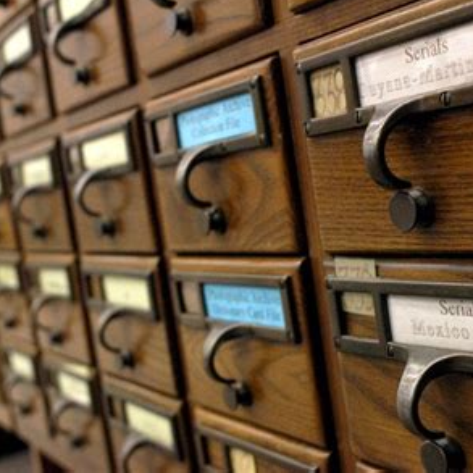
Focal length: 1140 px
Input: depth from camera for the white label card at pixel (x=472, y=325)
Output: Approx. 23.7 inches.
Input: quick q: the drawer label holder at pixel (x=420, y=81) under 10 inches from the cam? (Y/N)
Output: N.
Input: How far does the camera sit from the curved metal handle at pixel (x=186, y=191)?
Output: Approx. 29.6 inches.
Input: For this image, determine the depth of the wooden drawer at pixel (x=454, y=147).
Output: Approx. 22.9 inches.
